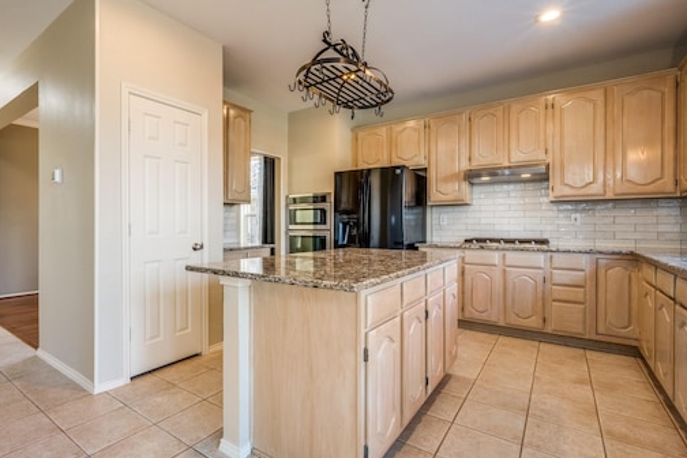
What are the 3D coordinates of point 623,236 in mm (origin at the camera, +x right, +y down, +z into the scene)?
(2706, 70, 3740)

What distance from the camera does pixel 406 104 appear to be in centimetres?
477

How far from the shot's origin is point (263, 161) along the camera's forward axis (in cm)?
498

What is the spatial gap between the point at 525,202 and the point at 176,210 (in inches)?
143

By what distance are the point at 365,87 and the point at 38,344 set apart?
11.9 feet

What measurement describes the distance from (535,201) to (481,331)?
154 cm

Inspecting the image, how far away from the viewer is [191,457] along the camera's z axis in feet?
5.51

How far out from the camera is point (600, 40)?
3282 millimetres

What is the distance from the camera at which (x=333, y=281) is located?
1372 mm

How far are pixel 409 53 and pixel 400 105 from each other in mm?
1393

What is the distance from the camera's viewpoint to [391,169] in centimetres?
405

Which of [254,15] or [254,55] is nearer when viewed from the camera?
[254,15]

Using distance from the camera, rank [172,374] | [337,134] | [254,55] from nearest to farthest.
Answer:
[172,374], [254,55], [337,134]

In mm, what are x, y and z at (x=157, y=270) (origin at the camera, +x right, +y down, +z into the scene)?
(-1447, 320, 2602)

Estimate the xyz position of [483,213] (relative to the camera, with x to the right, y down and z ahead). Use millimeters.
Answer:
(1608, -187, 4326)

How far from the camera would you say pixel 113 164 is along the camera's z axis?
7.57 feet

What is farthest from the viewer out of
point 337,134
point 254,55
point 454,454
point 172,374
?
point 337,134

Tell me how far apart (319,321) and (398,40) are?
271 centimetres

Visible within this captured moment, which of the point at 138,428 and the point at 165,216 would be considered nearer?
the point at 138,428

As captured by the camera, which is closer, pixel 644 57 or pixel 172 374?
pixel 172 374

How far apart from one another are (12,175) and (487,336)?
7.01 meters

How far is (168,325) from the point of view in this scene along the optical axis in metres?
2.68

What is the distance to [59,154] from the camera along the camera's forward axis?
252cm
